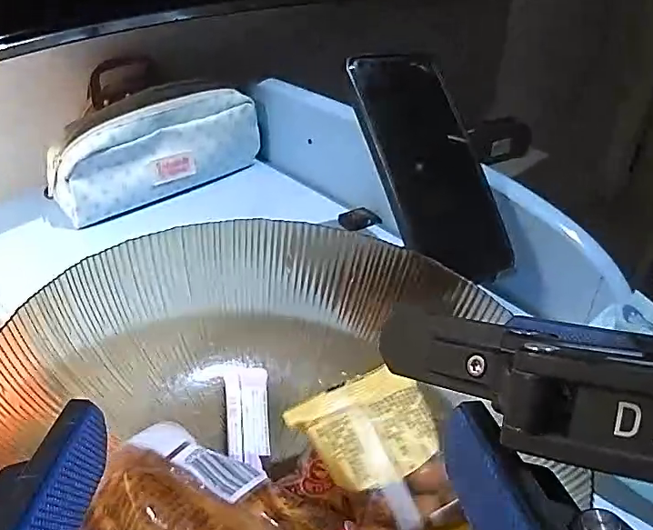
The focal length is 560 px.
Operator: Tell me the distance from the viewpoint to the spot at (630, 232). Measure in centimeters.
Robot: 162.1 cm
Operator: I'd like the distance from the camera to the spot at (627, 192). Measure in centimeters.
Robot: 163.2 cm
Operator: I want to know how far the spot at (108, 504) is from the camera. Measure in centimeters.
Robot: 18.7 cm
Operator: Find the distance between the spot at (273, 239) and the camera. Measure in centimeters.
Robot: 32.5 cm
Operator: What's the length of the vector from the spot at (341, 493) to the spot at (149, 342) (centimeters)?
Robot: 14.2 cm
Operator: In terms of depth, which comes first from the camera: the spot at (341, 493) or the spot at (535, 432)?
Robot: the spot at (535, 432)
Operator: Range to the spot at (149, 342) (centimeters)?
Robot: 30.2 cm
